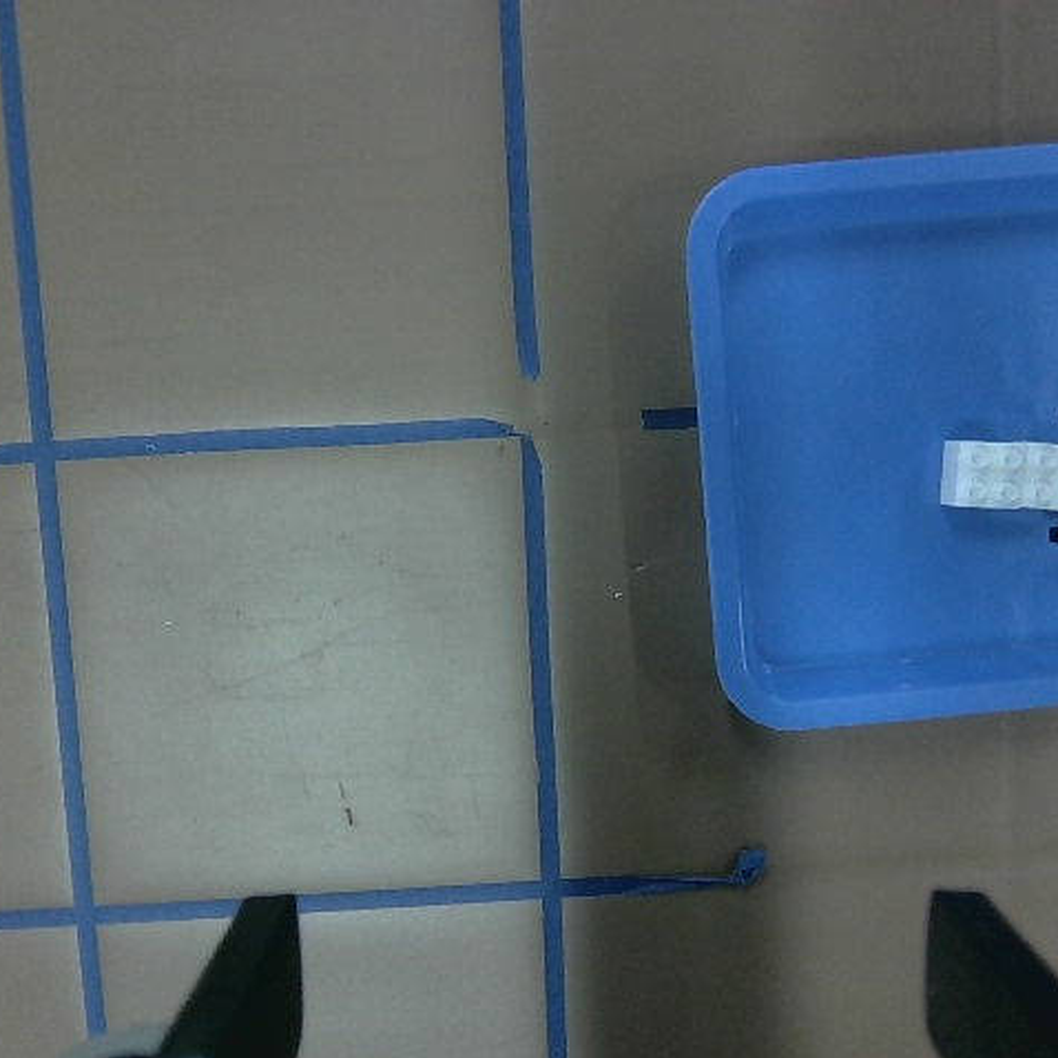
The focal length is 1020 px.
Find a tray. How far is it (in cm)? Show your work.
Pixel: (890, 308)
Edges: (960, 153), (1001, 710)
Size in the image = √((1001 - 960)² + (710 - 153)²) = 559 px
Real size ≈ 26.7 cm
Depth = focal length · real size / size in the image = 1020 · 26.7 / 559 = 48.7 cm
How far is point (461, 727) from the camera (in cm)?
52.4
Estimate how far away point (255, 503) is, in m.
0.51
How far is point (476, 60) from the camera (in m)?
0.50
